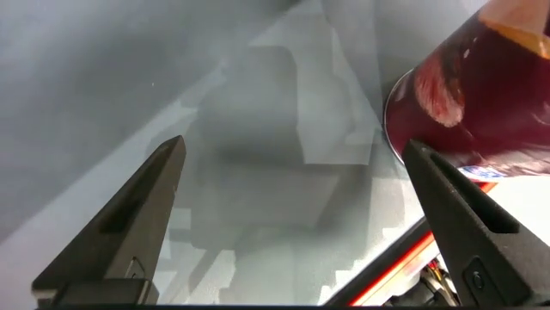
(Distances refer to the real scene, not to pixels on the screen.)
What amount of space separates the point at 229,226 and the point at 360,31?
0.14 metres

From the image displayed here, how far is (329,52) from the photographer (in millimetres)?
164

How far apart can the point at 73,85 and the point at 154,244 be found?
0.14 meters

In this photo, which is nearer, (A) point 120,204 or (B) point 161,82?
(A) point 120,204

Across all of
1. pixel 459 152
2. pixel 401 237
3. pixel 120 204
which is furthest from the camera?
pixel 401 237

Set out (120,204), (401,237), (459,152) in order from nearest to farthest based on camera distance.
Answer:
1. (120,204)
2. (459,152)
3. (401,237)

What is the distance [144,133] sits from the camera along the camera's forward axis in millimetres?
166

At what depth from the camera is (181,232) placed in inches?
6.15

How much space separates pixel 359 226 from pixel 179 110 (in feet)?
0.40

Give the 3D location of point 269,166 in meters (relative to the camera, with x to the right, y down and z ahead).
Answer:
(-0.003, 0.004, 0.158)

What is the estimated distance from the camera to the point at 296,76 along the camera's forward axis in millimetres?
164

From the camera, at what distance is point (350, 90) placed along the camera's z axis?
160mm

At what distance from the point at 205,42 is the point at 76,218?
0.13 m

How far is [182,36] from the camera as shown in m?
0.17

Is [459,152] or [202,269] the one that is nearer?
[459,152]

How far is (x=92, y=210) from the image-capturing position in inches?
6.37

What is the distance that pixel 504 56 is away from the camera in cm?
7.6

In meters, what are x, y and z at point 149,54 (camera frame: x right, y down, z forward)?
(-0.077, -0.064, 0.172)

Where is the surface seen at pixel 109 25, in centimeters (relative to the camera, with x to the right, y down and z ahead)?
(-10.4, -8.4, 17.6)

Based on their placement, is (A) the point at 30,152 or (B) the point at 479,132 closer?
(B) the point at 479,132

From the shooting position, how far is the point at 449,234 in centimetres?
9.4

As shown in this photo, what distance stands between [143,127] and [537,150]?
176 mm

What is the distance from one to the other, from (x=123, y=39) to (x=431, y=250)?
0.22m
